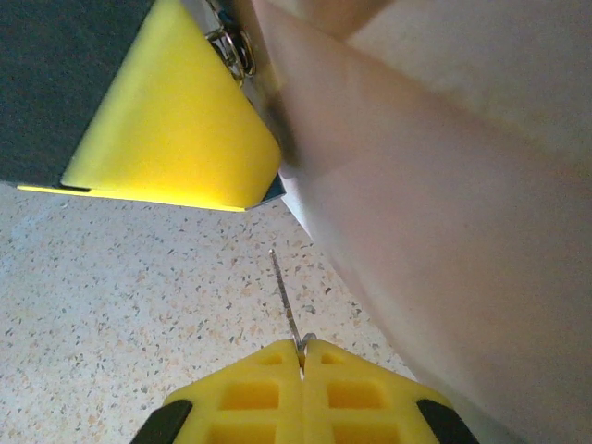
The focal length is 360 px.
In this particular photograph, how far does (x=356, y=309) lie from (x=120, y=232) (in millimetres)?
172

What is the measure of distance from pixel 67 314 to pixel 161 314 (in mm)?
75

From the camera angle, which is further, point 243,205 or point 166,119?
point 243,205

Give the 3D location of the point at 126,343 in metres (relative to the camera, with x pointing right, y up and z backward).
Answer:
(-0.095, -0.065, -0.199)

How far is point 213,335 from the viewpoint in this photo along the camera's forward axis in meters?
0.18

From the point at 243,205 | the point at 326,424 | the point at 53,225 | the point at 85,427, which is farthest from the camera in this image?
the point at 53,225

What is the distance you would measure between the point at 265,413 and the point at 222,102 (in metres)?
0.06

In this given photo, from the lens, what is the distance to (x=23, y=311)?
0.24m

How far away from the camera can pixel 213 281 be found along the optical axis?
0.647ft

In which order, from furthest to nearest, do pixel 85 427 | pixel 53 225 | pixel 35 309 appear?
1. pixel 53 225
2. pixel 35 309
3. pixel 85 427

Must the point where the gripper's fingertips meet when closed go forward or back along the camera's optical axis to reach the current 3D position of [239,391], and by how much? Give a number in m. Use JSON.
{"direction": "back", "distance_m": 0.020}

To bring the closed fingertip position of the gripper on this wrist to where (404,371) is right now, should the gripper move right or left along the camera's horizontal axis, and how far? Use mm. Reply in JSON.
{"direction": "right", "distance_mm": 41}

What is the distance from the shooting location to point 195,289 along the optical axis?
0.20 metres

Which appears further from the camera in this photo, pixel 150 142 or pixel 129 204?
pixel 129 204

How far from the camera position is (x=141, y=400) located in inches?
7.04

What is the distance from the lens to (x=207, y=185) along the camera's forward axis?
0.07 metres

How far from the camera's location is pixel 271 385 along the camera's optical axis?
71 mm

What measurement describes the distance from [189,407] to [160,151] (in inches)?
1.76

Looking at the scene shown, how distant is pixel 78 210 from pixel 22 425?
5.75 inches

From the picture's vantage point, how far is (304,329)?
6.52 inches

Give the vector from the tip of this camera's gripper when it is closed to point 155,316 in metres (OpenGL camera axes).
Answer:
(-0.080, -0.016, -0.107)

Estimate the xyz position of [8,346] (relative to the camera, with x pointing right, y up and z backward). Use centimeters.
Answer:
(-18.7, -7.8, -23.3)

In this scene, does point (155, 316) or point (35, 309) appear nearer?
point (155, 316)

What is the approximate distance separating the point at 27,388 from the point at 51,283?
6.7cm

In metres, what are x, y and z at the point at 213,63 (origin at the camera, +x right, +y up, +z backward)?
(-0.015, 0.029, -0.064)

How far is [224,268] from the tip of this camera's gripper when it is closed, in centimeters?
11.4

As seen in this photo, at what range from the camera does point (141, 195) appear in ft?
0.21
